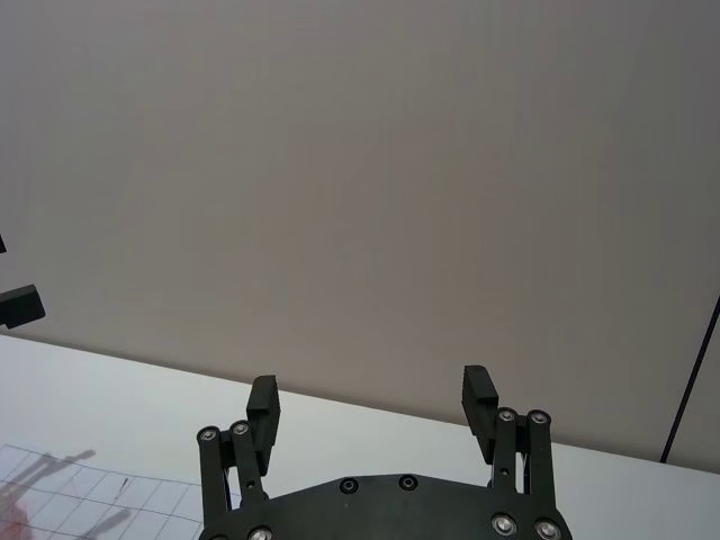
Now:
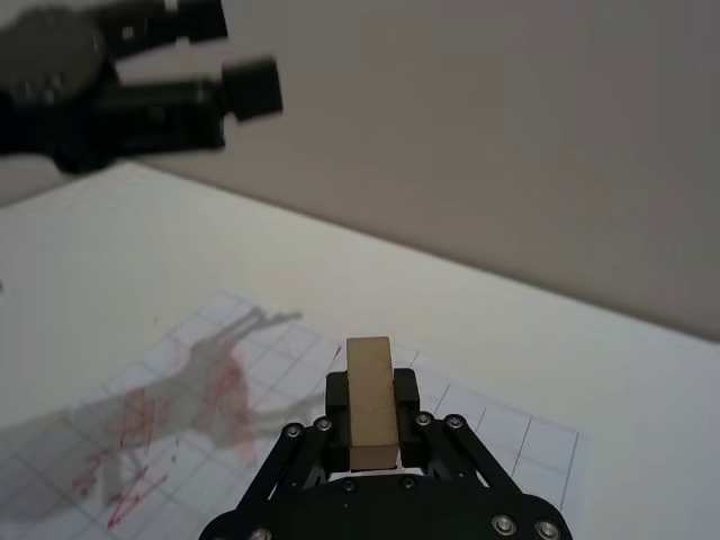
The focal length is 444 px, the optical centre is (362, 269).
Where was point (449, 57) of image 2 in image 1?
[206, 234]
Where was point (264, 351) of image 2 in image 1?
[51, 497]
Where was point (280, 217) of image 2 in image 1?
[77, 363]
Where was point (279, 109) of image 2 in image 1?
[42, 317]
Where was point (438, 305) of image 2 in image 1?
[217, 423]
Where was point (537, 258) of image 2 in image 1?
[295, 371]
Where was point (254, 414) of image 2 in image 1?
out of view
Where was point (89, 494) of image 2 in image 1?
out of view
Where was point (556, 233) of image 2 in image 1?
[303, 352]
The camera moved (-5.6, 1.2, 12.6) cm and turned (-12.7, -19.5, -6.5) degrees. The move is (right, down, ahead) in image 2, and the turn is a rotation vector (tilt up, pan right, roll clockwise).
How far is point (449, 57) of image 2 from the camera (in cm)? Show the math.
Match in image 1: (206, 234)
Lens distortion: small
With the camera's turn undone = (206, 234) rotated by (12.7, 19.5, 6.5) degrees = (371, 127)
Parallax in x = 371 - 449 = -78 px
Pixels from centre = 371 - 362 = 9 px
Depth = (focal length * move right - pixels from centre * move ahead) / parallax = (444 * (-5.6) - 9 * 12.6) / (-78) = (-2486.4 - 113.4) / (-78) = -2599.8 / (-78) = 33.3 cm
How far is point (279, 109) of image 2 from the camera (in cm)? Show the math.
Match in image 1: (42, 317)
Lens distortion: small
With the camera's turn undone = (42, 317) rotated by (12.7, 19.5, 6.5) degrees = (233, 194)
Parallax in y = 194 - 109 = 85 px
Pixels from centre = 194 - 269 = -75 px
Depth = (focal length * move down - pixels from centre * move ahead) / parallax = (444 * 1.2 - (-75) * 12.6) / 85 = (532.8 - (-945)) / 85 = 1477.8 / 85 = 17.4 cm
